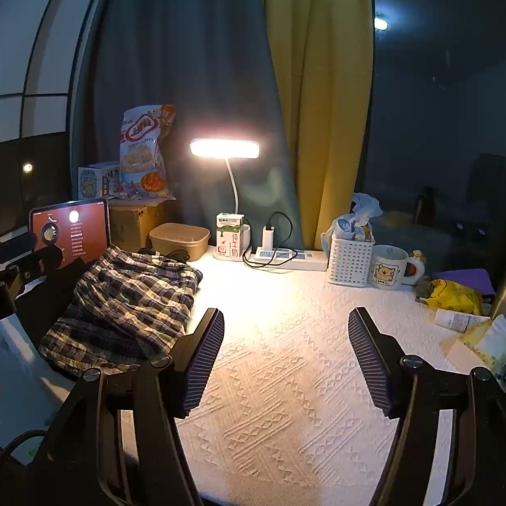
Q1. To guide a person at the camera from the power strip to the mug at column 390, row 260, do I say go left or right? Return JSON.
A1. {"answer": "right"}

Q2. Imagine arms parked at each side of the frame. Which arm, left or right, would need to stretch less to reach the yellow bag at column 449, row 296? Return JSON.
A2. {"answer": "right"}

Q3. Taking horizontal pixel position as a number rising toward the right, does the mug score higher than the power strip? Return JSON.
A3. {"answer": "yes"}

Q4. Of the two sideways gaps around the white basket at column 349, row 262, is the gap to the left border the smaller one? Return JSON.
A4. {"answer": "no"}

